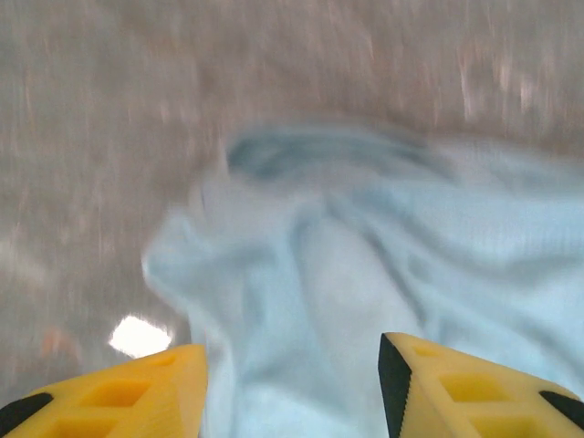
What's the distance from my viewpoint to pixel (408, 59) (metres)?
0.152m
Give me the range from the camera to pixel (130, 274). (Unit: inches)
6.6in
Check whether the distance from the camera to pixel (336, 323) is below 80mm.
no
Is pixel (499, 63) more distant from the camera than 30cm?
no
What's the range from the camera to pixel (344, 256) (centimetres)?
16.7cm
